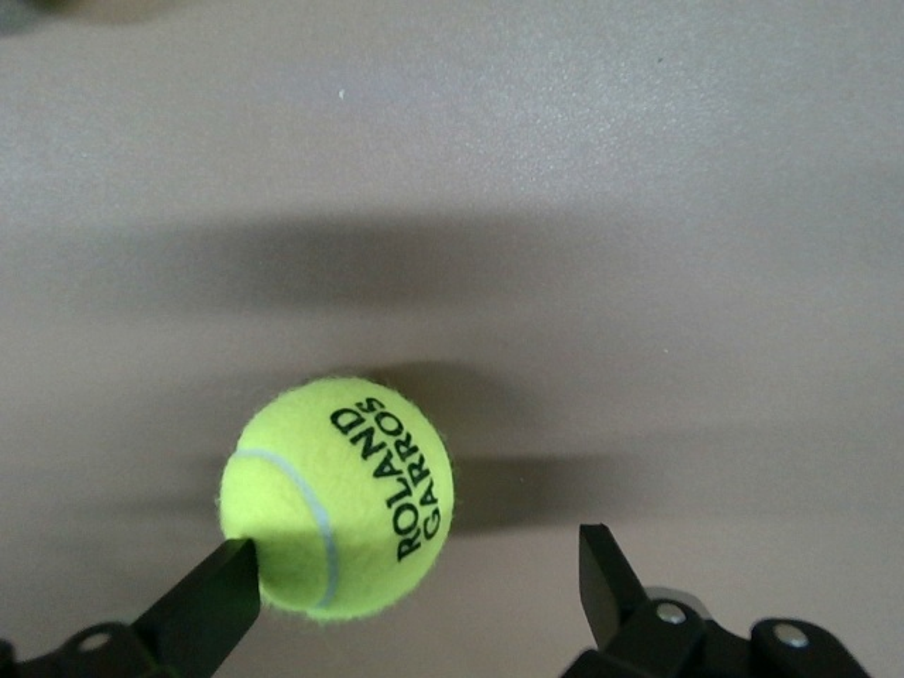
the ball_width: 5.7 centimeters
